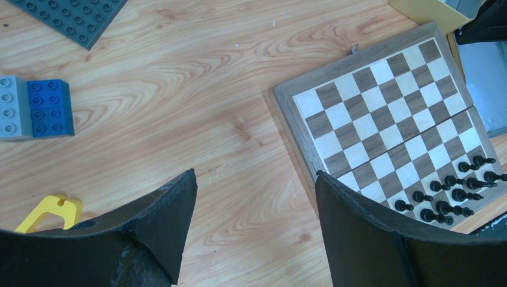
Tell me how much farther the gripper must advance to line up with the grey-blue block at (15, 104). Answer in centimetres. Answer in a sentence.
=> Only counting the approach direction, the grey-blue block at (15, 104) is forward of the fingertip plane by 11.7 centimetres.
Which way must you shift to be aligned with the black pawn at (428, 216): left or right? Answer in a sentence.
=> Measured against the claw, the black pawn at (428, 216) lies right.
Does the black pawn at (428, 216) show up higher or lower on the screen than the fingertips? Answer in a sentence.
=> In the photo, the black pawn at (428, 216) appears lower than the fingertips.
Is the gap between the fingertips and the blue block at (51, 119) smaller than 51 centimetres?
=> Yep.
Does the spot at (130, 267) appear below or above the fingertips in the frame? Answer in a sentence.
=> In the frame, the spot at (130, 267) is below the fingertips.
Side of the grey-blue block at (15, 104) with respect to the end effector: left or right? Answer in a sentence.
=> To reach the grey-blue block at (15, 104), the hand has to go left.
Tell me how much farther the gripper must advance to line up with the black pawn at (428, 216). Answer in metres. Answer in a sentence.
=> The approach depth from the fingertips to the black pawn at (428, 216) is about 0.070 metres.
